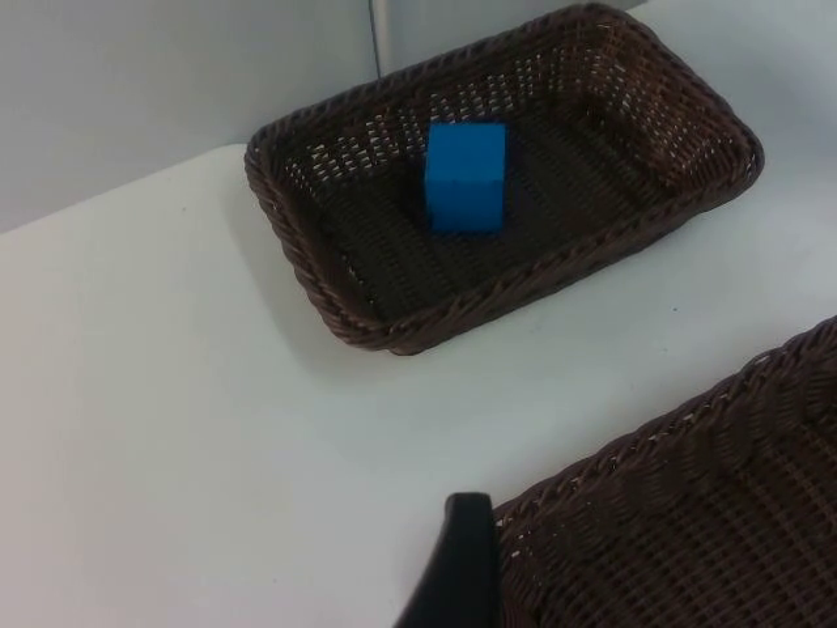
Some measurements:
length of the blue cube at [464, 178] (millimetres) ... 69
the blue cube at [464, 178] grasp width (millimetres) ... 48
